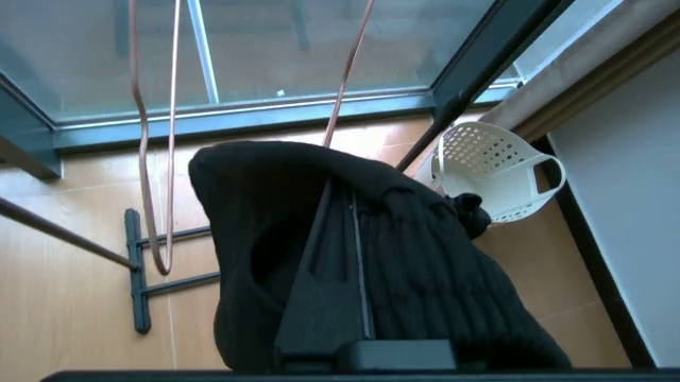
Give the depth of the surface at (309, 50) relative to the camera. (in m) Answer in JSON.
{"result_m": 1.18}
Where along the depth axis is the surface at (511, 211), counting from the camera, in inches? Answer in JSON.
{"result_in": 50}
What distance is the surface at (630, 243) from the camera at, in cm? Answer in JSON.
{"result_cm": 138}
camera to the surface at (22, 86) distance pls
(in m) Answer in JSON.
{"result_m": 1.01}
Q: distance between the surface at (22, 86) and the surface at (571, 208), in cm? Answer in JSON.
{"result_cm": 212}
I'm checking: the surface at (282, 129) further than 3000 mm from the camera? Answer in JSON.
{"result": false}
